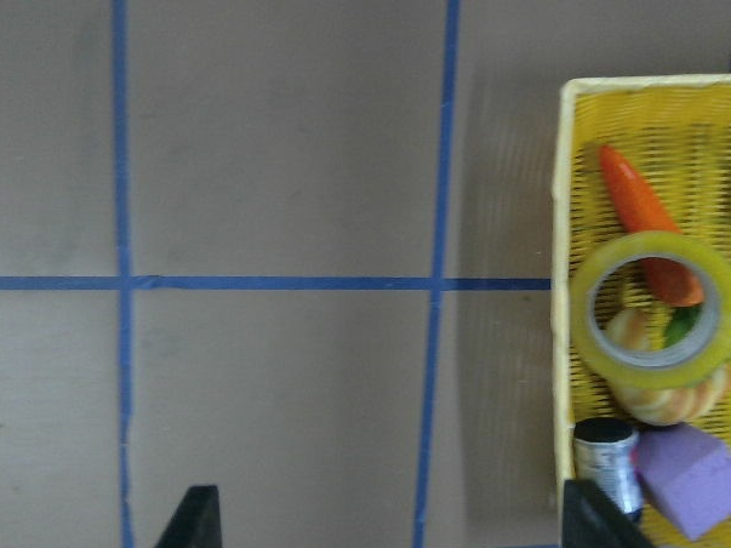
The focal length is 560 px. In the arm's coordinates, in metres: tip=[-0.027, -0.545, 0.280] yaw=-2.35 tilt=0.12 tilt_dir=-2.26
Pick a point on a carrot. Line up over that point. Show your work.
Carrot: at (673, 281)
Going straight down, the gripper lands at: (317, 329)
Gap right in the picture ≈ 0.268 m
Gap up in the picture ≈ 0.032 m
Picture right, in the arm's axes = (cos(yaw), sin(yaw)) = (cos(-2.35), sin(-2.35)) = (-0.703, -0.711)
Picture up, in the arm's axes = (-sin(yaw), cos(yaw)) = (0.711, -0.703)
Move = gap right * picture right + gap up * picture up = 0.268 * (-0.703, -0.711) + 0.032 * (0.711, -0.703) = (-0.166, -0.213) m
Target = tip + move = (-0.027, -0.545) + (-0.166, -0.213) = (-0.193, -0.758) m
Length of the move = sqrt((-0.166)^2 + (-0.213)^2) = 0.270 m
Lined up to begin with (within 0.02 m)? 0.270 >= 0.02, so no
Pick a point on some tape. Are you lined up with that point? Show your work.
Tape: at (686, 363)
Going straight down, the gripper lands at: (317, 329)
Gap right in the picture ≈ 0.249 m
Gap up in the picture ≈ -0.021 m
Picture right, in the arm's axes = (cos(yaw), sin(yaw)) = (cos(-2.35), sin(-2.35)) = (-0.703, -0.711)
Picture up, in the arm's axes = (-sin(yaw), cos(yaw)) = (0.711, -0.703)
Move = gap right * picture right + gap up * picture up = 0.249 * (-0.703, -0.711) + (-0.021) * (0.711, -0.703) = (-0.190, -0.162) m
Target = tip + move = (-0.027, -0.545) + (-0.190, -0.162) = (-0.217, -0.707) m
Length of the move = sqrt((-0.190)^2 + (-0.162)^2) = 0.250 m
Lined up (within 0.02 m)? 0.250 >= 0.02, so no
